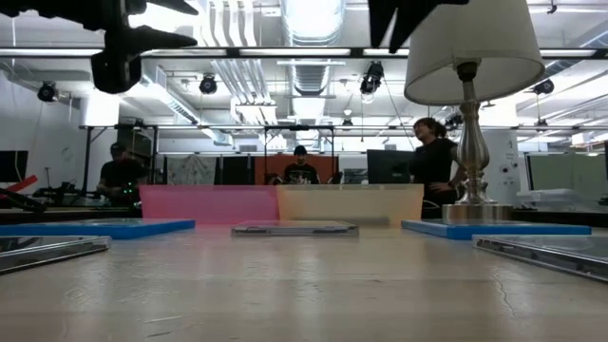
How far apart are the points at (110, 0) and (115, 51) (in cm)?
5.0
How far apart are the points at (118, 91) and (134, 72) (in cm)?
5.5
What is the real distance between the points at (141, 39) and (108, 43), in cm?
3.7
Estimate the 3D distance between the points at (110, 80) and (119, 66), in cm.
2.8
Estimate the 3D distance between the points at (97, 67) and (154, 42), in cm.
7.2
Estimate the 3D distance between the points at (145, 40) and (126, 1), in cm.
8.7
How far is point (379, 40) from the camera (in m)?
0.368
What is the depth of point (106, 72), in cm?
34.1
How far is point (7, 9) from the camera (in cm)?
35.8
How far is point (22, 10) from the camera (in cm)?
37.2
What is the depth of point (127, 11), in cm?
37.8
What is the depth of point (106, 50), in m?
0.334
